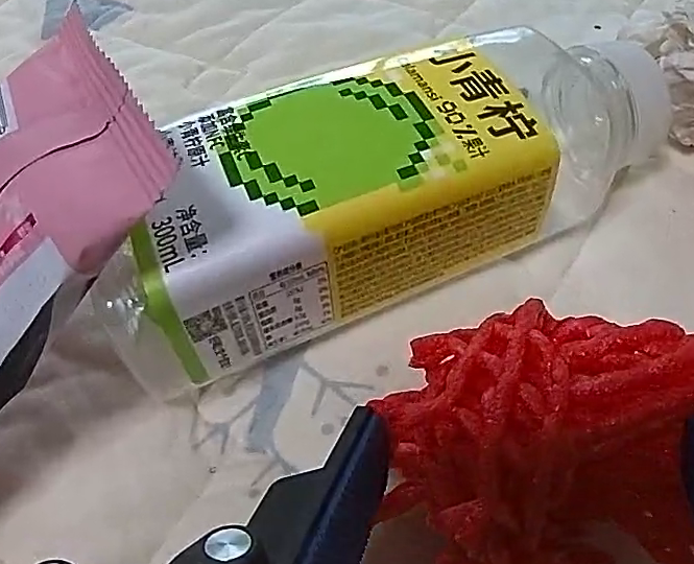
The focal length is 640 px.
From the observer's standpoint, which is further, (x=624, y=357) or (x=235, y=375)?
(x=235, y=375)

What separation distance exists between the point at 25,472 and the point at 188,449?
48 millimetres

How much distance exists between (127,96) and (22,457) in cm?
9.7

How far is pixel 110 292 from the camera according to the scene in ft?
0.41

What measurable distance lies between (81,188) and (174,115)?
10.8 cm

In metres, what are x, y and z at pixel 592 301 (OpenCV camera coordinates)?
(0.067, 0.006, 0.168)

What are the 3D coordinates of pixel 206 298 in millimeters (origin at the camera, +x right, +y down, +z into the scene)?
(-29, 3, 128)

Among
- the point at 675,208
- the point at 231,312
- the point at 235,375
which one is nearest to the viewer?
the point at 231,312

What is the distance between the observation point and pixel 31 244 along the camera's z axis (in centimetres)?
11.2

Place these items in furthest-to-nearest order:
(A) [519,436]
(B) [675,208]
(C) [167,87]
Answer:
(C) [167,87], (B) [675,208], (A) [519,436]

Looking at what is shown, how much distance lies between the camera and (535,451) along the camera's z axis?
99 mm

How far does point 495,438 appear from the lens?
100 mm

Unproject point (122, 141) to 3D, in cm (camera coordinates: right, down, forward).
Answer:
(-4.4, -2.6, 11.7)

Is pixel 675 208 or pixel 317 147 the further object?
pixel 675 208

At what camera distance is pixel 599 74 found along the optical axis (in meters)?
0.16

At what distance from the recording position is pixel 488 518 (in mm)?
106

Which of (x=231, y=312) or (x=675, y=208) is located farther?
(x=675, y=208)

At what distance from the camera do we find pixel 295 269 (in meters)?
0.14

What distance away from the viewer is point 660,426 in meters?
0.10

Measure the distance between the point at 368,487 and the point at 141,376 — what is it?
0.07 meters

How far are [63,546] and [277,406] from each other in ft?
0.22

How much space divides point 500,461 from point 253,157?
0.08 m

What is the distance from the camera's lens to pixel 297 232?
130 millimetres
